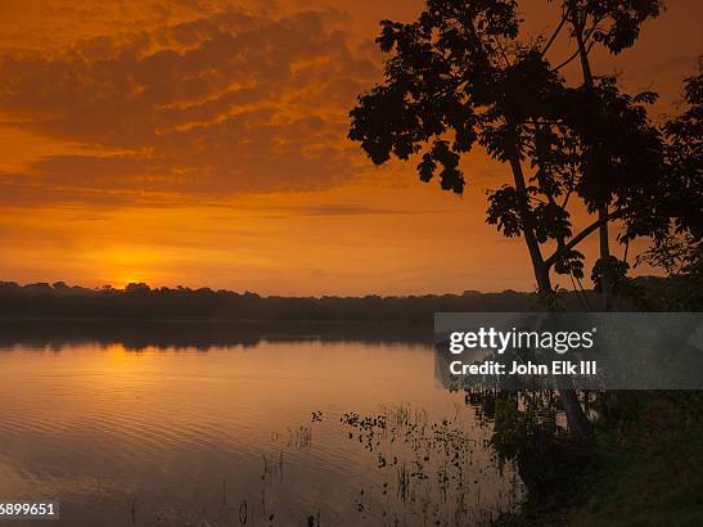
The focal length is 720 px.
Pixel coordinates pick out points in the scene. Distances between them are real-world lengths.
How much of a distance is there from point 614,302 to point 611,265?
2.27 meters

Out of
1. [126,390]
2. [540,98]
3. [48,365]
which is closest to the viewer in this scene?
[540,98]

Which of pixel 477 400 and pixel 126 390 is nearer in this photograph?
pixel 477 400

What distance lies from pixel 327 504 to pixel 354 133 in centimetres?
1162

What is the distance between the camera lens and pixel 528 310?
23156mm

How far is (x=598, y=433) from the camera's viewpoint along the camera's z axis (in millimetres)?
22543

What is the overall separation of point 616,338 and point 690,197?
6.20 meters

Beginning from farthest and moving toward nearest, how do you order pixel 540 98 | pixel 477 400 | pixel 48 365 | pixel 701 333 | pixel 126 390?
pixel 48 365, pixel 126 390, pixel 477 400, pixel 540 98, pixel 701 333

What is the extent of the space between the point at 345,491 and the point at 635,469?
386 inches

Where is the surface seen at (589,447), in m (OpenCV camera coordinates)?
(6.77, 5.25, 20.39)

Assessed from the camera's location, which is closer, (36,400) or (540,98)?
(540,98)

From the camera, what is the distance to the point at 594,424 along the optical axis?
81.3ft

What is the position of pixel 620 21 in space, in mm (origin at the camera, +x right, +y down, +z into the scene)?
(8730, -7873, 23245)

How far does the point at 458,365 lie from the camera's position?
57.6m

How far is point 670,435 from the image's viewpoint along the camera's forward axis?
61.2 ft

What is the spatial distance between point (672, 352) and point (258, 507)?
1307 cm

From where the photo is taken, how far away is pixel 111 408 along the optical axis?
4482cm

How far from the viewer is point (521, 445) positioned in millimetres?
19814

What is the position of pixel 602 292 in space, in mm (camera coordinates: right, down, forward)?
(8178, 944, 23348)

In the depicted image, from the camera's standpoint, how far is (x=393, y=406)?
44.4m

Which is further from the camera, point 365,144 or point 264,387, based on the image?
point 264,387

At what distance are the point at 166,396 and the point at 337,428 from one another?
1855 cm

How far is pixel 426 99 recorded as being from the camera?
73.9 ft
